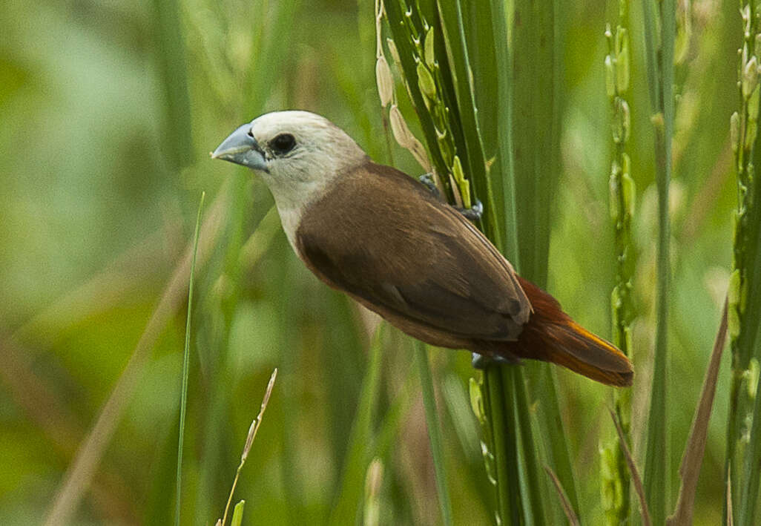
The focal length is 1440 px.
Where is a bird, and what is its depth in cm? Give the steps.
Pixel: (409, 251)
Edges: (235, 132), (627, 384)
Size in pixels = sqrt((627 - 235)^2 + (384 - 132)^2) = 466 px
True size ≈ 10.4 cm
Depth = focal length * true size / size in pixels = 1440 * 10.4 / 466 = 32.1 cm
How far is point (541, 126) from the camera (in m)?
0.331
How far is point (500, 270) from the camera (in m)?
0.312
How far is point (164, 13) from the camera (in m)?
0.392
